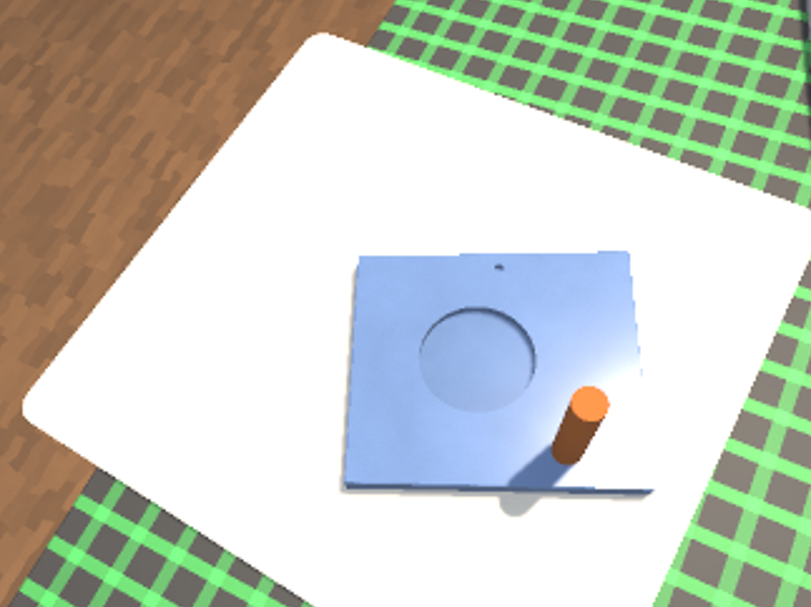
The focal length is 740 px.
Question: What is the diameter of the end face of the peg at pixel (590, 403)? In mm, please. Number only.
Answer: 14

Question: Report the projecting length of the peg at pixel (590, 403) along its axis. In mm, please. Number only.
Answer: 58

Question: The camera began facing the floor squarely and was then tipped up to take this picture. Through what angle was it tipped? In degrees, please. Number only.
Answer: 28

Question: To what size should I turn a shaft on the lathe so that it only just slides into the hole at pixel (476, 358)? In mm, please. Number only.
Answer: 53

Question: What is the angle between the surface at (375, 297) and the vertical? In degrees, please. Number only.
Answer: 90

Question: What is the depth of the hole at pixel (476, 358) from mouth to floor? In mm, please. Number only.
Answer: 5

